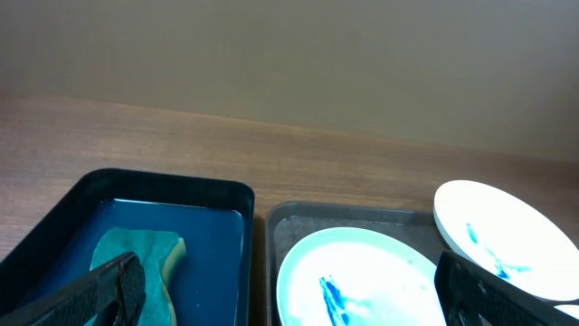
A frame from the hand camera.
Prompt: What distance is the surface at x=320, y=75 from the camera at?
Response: 57.6 cm.

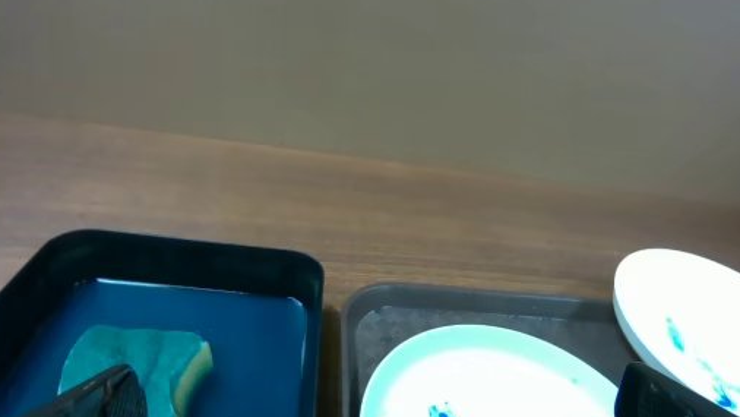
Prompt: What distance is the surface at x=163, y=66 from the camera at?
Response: 55.2 cm.

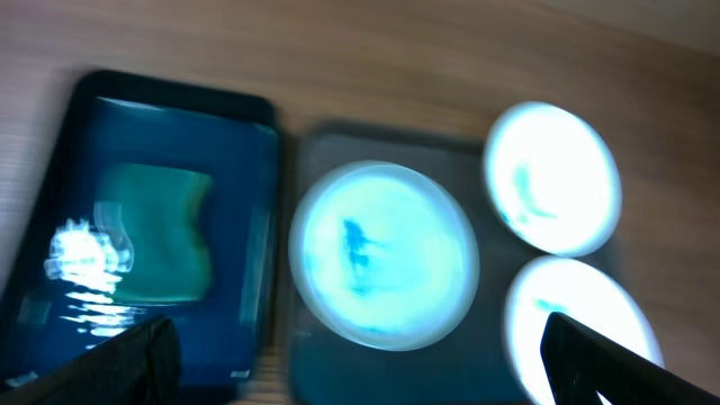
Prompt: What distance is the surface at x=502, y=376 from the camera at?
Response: 37.2 cm.

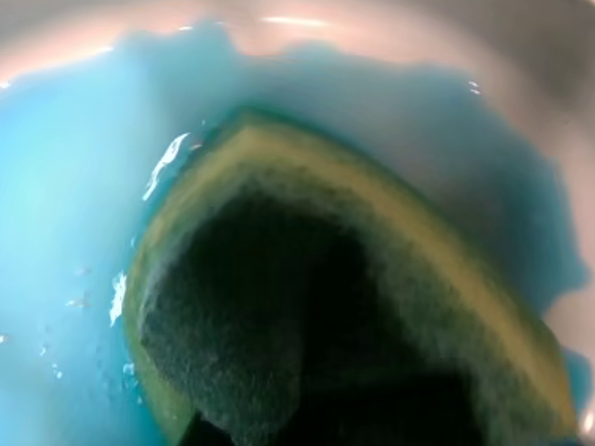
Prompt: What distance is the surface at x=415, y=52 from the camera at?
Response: 9.3 cm.

